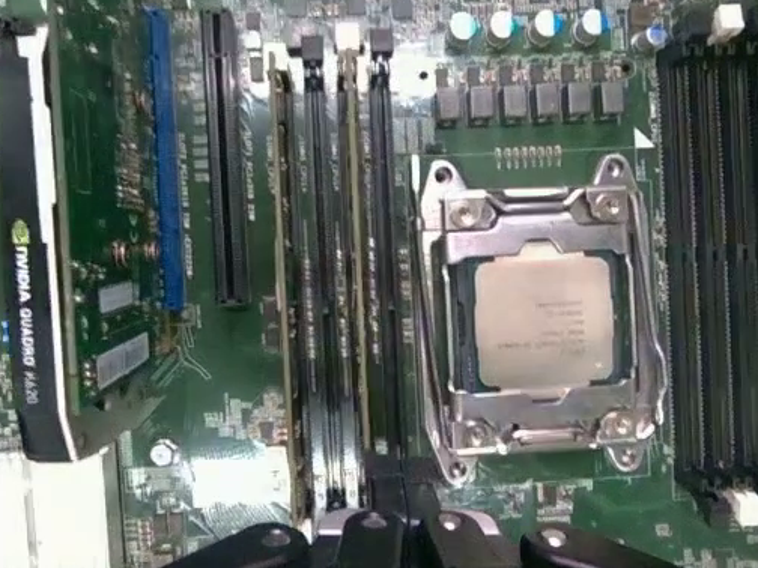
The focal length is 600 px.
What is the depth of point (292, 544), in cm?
10.4
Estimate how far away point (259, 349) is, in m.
0.188
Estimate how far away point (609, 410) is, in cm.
18.7
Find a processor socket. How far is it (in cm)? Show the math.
Position in the image: (545, 320)
Opposite edges: (528, 190), (548, 449)
Size in pixels = √((548 - 528)² + (449 - 190)²) = 260 px
Physical size ≈ 8.2 cm
Depth = focal length · physical size / size in pixels = 600 · 8.2 / 260 = 18.9 cm
